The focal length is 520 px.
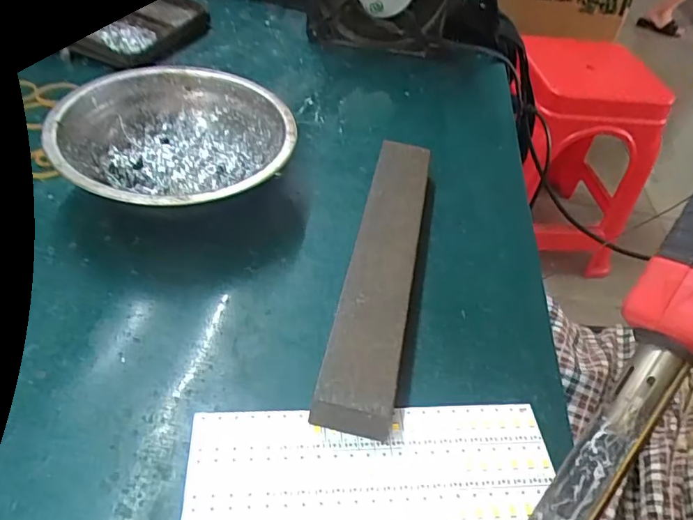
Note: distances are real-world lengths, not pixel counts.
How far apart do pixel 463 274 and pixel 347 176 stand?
4.02 inches

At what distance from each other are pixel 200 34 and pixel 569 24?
1.09 meters

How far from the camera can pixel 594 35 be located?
124.1cm

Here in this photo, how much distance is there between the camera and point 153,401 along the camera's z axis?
212 millimetres

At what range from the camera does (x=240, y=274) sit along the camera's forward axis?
26.3 cm

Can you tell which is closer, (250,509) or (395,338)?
(250,509)

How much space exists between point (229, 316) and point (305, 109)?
0.20 metres

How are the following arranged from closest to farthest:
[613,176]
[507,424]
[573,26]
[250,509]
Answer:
[250,509] → [507,424] → [573,26] → [613,176]

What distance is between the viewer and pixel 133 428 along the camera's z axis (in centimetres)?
20.4

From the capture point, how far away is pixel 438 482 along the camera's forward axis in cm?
20.0

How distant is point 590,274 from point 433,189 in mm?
1117

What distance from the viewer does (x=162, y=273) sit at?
259 millimetres

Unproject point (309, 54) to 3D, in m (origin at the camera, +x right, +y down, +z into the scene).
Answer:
(-0.032, -0.177, 0.446)

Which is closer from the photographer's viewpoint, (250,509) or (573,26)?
(250,509)

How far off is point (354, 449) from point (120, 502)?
0.09 metres

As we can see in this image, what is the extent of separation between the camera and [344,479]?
0.648 ft

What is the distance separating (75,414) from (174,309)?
0.06 meters

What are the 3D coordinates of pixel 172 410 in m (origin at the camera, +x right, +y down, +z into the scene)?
(-0.071, 0.061, 0.210)

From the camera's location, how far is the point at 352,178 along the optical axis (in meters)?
0.33

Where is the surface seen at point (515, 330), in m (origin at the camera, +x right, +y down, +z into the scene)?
(0.085, 0.036, 0.260)

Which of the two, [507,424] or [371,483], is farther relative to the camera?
[507,424]

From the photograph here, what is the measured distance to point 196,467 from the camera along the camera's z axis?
0.20 meters

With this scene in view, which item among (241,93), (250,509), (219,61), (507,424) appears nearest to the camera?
(250,509)
